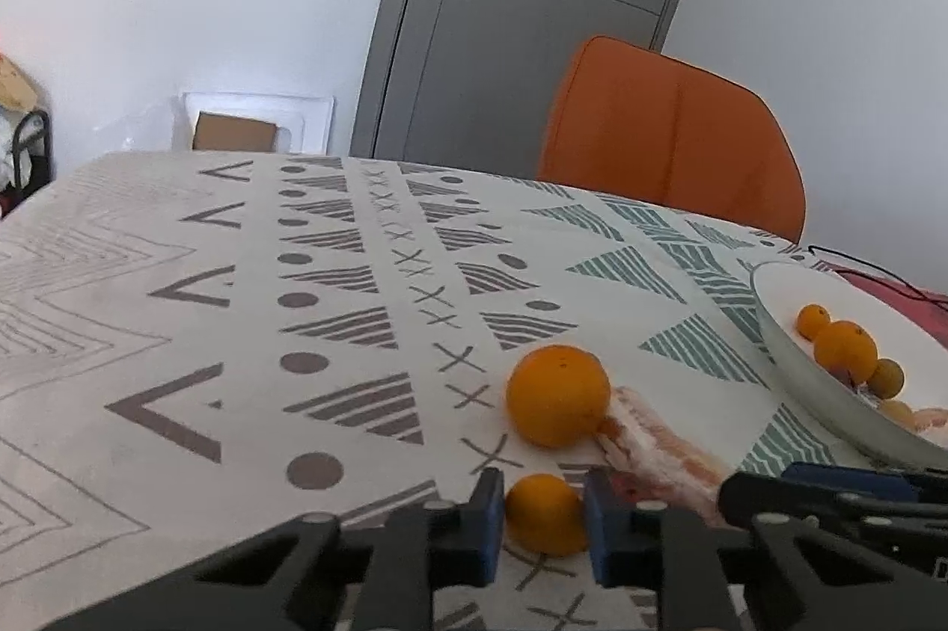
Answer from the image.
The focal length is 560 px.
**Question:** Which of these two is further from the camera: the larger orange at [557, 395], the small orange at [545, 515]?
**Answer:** The larger orange

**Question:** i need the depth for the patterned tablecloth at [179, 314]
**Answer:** Around 8 inches

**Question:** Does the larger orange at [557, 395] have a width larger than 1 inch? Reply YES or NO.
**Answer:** YES

